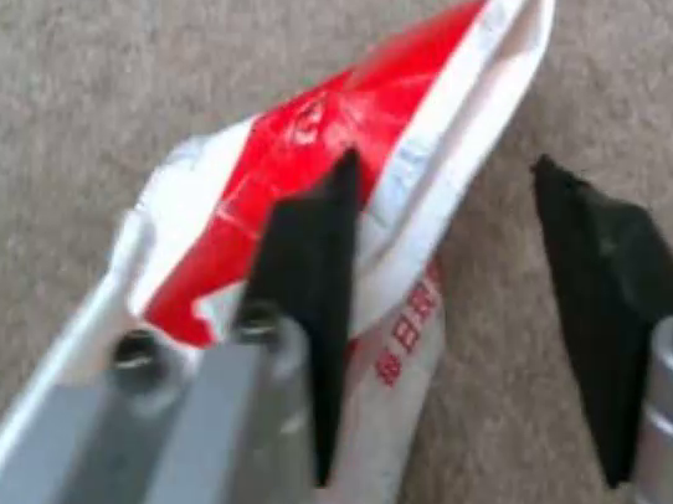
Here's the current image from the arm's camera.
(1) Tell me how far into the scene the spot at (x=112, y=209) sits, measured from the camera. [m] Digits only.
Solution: 0.185
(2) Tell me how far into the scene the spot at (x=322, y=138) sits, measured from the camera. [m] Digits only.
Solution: 0.130
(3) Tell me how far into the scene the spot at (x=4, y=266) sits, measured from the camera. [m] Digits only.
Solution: 0.184
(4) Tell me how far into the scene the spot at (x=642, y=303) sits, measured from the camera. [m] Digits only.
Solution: 0.083
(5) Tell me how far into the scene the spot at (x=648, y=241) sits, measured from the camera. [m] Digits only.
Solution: 0.092
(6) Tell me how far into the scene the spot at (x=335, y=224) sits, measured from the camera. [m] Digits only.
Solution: 0.102
